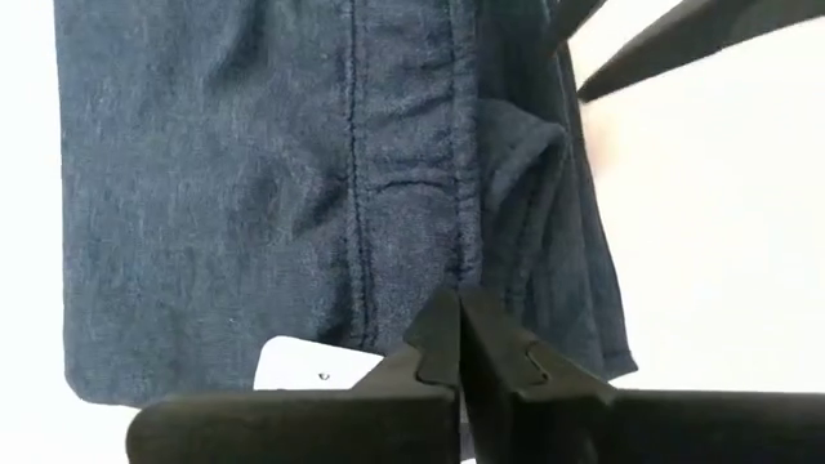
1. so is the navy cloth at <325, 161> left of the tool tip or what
yes
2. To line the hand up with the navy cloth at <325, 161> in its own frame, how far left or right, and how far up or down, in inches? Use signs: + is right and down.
(-1.3, -1.4)
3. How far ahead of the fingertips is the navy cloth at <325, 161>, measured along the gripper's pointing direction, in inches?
0.4
